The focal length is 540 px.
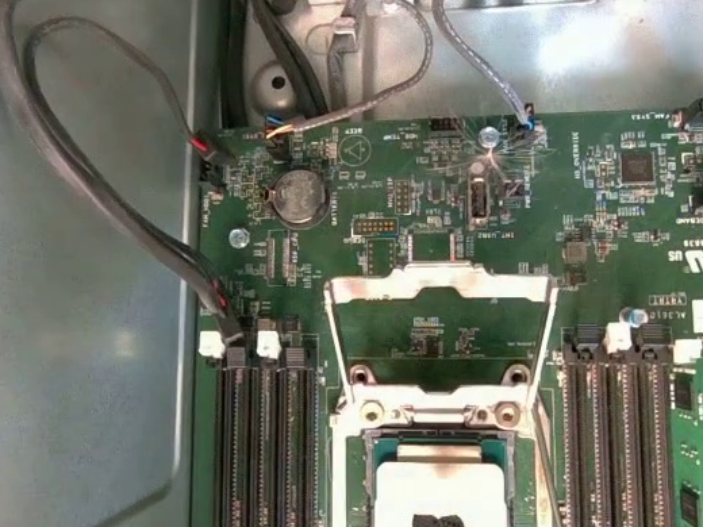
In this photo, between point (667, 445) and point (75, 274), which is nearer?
point (75, 274)

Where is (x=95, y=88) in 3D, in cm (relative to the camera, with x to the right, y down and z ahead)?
(-7.1, -4.8, 15.3)

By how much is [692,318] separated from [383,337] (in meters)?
0.107

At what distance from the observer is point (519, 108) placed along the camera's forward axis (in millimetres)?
159

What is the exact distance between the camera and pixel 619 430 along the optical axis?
0.569 ft

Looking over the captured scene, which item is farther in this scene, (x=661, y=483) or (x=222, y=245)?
(x=222, y=245)

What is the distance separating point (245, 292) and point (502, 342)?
0.096 meters

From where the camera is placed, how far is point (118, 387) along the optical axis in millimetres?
159

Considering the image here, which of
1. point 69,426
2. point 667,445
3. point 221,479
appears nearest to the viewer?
point 69,426

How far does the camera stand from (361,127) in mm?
207

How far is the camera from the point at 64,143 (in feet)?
0.404

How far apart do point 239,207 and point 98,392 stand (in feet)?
0.286

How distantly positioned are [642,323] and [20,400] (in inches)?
6.96

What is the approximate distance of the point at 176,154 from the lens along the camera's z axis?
0.200 m

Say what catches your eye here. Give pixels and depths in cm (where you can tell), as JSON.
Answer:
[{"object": "green motherboard", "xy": [644, 230], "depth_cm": 18.6}, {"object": "coin battery", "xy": [302, 196], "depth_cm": 20.0}, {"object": "cpu cover", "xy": [437, 283]}]

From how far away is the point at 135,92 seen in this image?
0.174m

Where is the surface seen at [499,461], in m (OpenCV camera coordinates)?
(0.050, 0.067, 0.176)

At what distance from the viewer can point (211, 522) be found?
0.627ft
